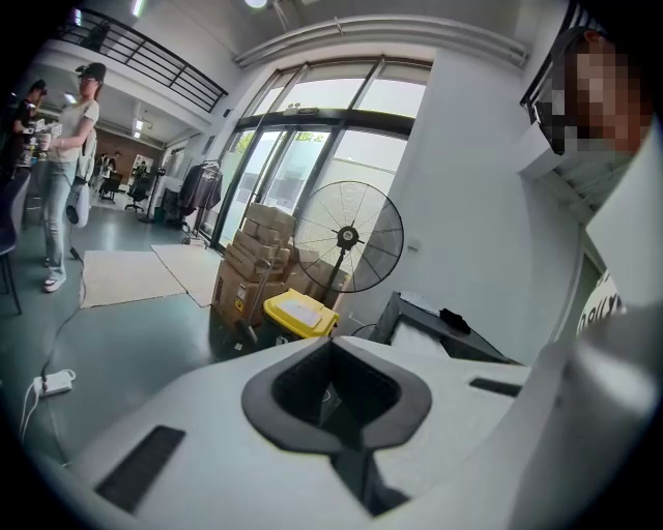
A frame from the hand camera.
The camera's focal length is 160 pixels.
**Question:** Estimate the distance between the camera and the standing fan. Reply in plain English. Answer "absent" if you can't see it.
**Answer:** Maybe 1.005 m.

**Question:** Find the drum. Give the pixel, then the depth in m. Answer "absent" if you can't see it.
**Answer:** absent

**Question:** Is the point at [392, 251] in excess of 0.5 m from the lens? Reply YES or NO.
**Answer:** YES

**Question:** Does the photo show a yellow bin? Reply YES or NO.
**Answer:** YES

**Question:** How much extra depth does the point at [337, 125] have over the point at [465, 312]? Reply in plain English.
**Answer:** The point at [337, 125] is 0.738 m farther back.

